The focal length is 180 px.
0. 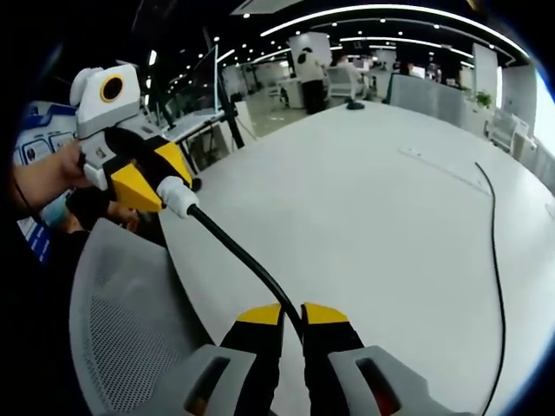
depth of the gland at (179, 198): 4.1 inches
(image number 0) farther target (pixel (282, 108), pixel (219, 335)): Pixel (282, 108)
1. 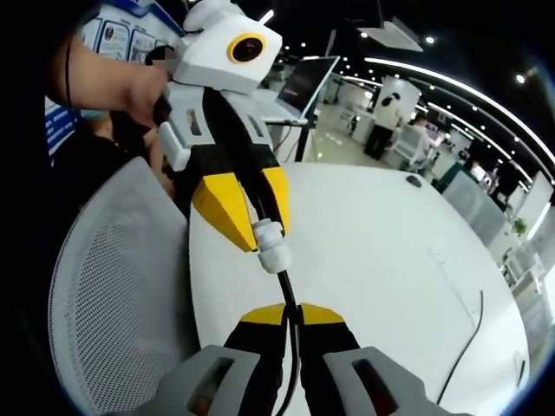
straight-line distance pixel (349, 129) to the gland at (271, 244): 185.8 inches
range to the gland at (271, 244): 4.2 inches
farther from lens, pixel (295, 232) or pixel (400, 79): Pixel (400, 79)
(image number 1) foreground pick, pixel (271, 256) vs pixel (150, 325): Pixel (271, 256)
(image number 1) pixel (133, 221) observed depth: 7.7 inches
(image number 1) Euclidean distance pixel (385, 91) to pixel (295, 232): 244.8 inches
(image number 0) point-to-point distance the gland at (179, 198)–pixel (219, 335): 7.4 inches
